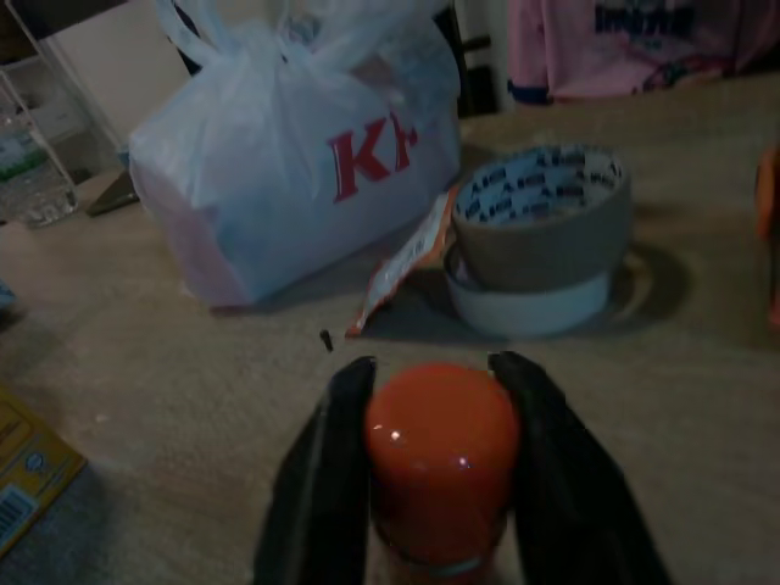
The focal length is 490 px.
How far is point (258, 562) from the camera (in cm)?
6.2
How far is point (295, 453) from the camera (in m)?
0.078
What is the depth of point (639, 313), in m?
0.206
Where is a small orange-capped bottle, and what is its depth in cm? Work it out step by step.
Location: (440, 450)
Edges: (372, 468), (511, 478)
Size in the image = sqrt((511 - 372)**2 + (478 - 468)**2) = 139 px
Actual size ~ 2.2 cm
Distance from the camera = focal length * actual size / size in the image = 490 * 2.2 / 139 = 7.8 cm
